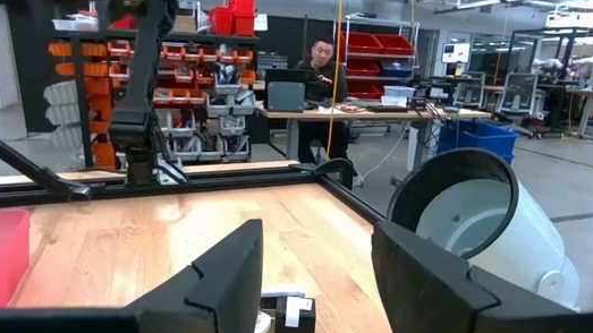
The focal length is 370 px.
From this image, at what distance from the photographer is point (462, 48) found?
16.176 ft

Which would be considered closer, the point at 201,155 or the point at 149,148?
the point at 149,148

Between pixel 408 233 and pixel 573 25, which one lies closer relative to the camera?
pixel 408 233

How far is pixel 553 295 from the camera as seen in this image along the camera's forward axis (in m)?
0.28

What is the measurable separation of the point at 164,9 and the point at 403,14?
5.21 m

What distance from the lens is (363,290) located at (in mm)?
432

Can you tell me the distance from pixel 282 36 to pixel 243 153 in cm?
266.1

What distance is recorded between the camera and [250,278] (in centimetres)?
8.2

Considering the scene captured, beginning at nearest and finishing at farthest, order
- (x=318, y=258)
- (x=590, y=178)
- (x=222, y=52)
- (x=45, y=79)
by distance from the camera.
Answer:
(x=318, y=258) < (x=222, y=52) < (x=45, y=79) < (x=590, y=178)

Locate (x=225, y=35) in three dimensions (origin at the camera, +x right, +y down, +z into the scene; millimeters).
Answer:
(-422, -768, 2140)

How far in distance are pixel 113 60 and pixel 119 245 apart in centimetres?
202.8

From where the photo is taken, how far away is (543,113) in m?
5.37

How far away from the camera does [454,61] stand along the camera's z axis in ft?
16.47

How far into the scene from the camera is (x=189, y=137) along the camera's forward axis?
2293 millimetres

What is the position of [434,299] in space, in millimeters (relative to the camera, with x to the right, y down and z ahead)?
(26, 26, 71)

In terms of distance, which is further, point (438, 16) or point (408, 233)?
point (438, 16)

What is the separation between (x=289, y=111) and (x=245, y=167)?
1454mm

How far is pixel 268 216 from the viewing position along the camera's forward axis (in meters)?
0.62

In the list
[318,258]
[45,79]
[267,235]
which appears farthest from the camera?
[45,79]

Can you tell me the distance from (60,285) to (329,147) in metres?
2.22

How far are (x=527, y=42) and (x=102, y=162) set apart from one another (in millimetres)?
5702

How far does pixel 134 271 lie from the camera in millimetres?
442

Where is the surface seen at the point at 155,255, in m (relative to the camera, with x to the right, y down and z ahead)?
(-0.190, 0.120, 0.483)
